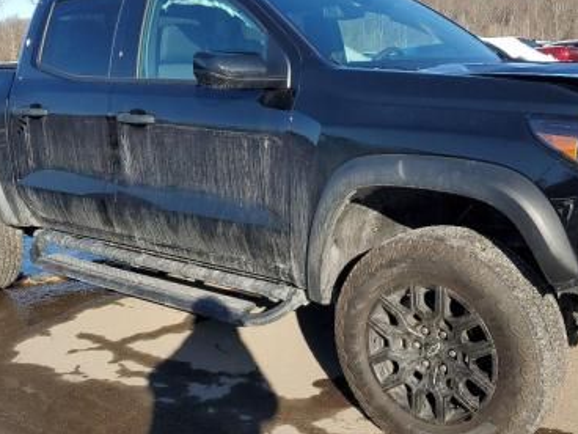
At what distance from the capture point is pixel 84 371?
4.35 metres

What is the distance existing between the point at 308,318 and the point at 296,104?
192 cm

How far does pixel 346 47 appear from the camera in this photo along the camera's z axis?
371cm

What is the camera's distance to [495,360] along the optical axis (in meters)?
3.03

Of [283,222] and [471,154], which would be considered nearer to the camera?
[471,154]

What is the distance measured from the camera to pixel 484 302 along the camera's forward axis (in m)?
3.00

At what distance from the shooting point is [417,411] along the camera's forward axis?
10.8ft

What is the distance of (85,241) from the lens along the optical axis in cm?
492

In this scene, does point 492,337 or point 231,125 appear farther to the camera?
point 231,125

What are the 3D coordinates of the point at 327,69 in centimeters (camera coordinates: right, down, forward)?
(17, -63, 341)

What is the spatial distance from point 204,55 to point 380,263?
1.17 metres

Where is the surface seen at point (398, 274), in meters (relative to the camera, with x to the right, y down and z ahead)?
(0.44, 0.23, 3.23)

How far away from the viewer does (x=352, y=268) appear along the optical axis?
3.61 m

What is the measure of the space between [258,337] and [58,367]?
3.67 ft

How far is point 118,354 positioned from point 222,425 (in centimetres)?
116

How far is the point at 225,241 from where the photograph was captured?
3900 millimetres

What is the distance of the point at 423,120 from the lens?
10.1 feet

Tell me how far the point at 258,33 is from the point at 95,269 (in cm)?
175

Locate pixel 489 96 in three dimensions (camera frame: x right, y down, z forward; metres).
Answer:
(0.74, -0.44, 2.93)

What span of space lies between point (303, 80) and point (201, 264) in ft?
3.97

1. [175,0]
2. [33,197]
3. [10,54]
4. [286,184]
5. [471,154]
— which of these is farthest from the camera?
[10,54]

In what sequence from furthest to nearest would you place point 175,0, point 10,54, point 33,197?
point 10,54
point 33,197
point 175,0

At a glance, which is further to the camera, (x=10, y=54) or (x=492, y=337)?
(x=10, y=54)
